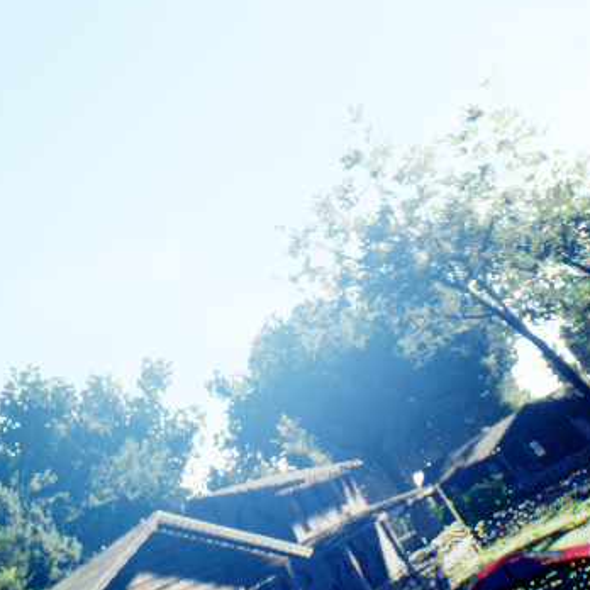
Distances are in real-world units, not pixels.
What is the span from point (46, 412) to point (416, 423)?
177 feet

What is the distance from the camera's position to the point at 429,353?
255 ft

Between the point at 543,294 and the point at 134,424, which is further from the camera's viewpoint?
the point at 134,424

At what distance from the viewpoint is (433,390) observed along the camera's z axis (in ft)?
267

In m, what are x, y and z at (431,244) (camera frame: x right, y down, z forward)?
(8.40, -3.29, 36.73)

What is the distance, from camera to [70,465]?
4985 centimetres

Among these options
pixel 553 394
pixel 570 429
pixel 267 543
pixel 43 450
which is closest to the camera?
pixel 267 543

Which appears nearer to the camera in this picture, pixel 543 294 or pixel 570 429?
pixel 543 294

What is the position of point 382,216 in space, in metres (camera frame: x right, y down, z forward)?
(4.70, -4.56, 32.07)

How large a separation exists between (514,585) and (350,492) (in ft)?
72.0

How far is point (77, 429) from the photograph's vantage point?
46.3m

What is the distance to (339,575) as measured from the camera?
107 feet

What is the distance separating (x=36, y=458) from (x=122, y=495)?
8.04m

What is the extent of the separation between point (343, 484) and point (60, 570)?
20698mm

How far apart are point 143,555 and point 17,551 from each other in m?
27.7

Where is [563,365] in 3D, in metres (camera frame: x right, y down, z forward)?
(14.90, 3.90, 34.49)

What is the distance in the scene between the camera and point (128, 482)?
40.9 m

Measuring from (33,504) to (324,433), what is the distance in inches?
1857

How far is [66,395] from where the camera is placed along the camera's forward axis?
4755 centimetres

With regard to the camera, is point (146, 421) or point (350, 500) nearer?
point (350, 500)

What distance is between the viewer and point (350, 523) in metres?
30.3

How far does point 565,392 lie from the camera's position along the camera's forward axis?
65050mm

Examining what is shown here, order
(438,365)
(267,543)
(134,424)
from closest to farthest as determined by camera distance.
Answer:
(267,543) < (134,424) < (438,365)
